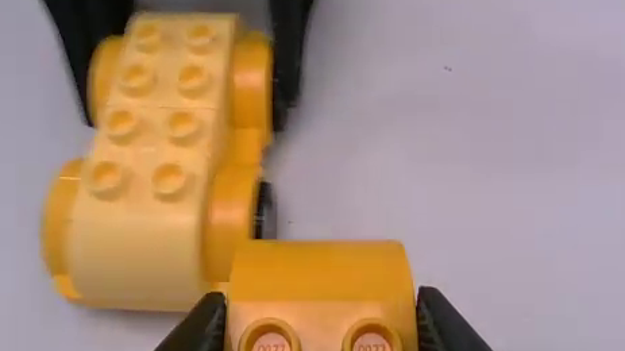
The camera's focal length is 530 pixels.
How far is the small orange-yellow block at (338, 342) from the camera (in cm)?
8.6
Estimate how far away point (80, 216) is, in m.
0.131
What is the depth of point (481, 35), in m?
0.209
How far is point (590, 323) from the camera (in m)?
0.149
